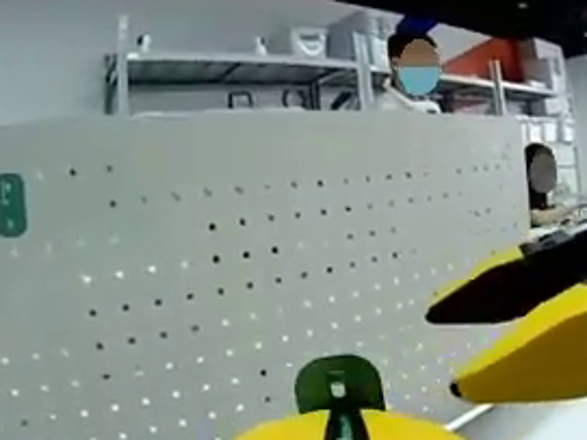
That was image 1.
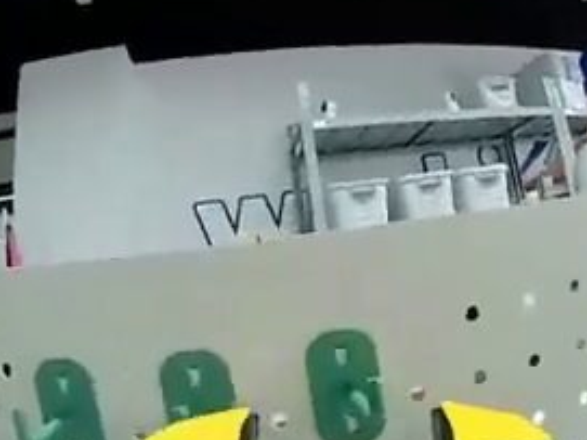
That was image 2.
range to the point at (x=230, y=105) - 2.78 meters
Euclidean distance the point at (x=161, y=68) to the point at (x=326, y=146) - 1.21 meters
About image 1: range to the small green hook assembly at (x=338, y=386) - 0.12 meters
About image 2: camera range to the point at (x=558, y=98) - 2.25 meters
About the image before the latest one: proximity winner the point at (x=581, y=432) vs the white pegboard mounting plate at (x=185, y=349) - the white pegboard mounting plate at (x=185, y=349)
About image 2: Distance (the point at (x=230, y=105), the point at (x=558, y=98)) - 1.98 meters
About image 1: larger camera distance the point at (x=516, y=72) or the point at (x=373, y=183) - the point at (x=516, y=72)
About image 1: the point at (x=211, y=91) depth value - 2.94 meters
